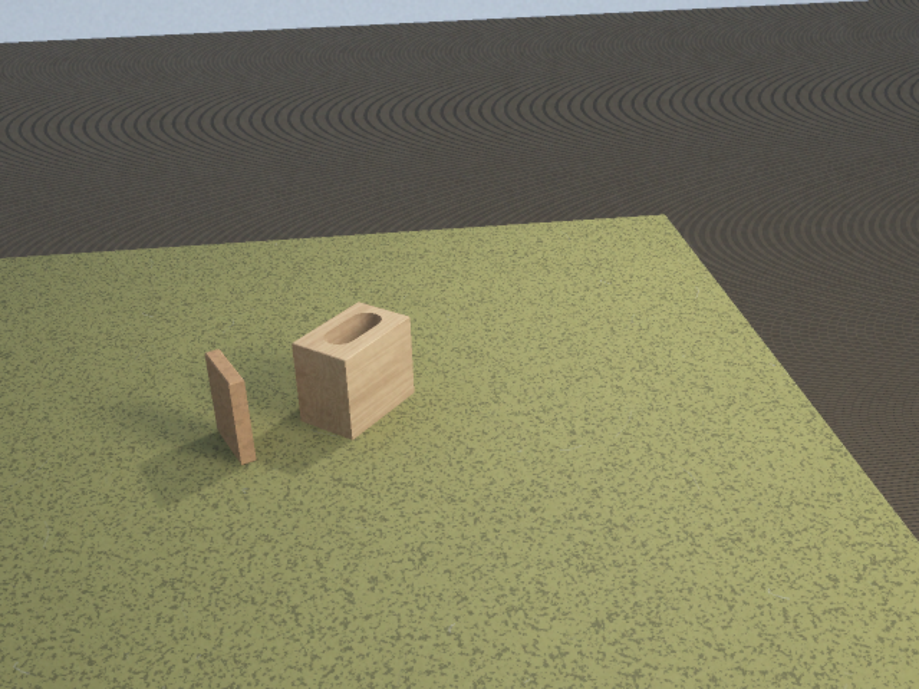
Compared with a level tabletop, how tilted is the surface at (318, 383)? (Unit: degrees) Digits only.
90
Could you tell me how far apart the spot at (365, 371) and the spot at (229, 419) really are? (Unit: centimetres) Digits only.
9.4
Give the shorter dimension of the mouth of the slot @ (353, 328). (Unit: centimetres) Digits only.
2.3
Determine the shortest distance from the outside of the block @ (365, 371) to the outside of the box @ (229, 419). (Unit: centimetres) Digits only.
4.3
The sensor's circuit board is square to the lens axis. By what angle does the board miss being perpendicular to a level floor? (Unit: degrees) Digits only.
29
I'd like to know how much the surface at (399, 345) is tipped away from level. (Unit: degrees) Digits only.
90
